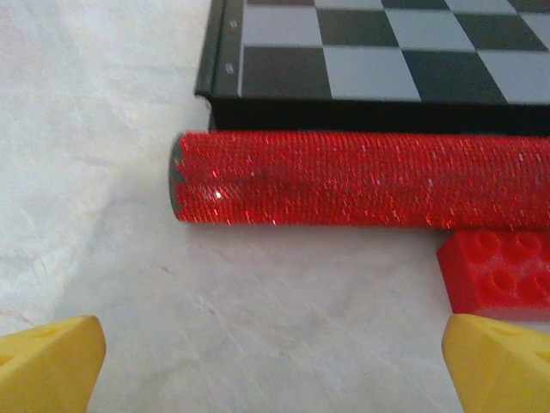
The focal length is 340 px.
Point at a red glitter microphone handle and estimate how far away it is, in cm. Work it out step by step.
Position in the image: (361, 179)
Edges: (359, 225), (361, 133)
Span in the image = √((361 − 359)² + (225 − 133)²) = 92 px
Physical span ≈ 3.7 cm
Distance = focal length × physical span ÷ span in the image = 340 × 3.7 ÷ 92 = 13.7 cm
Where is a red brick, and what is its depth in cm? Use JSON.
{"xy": [498, 274], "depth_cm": 12.4}
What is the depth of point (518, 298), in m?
0.119
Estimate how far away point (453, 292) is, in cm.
13.6
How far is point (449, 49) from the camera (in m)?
0.171
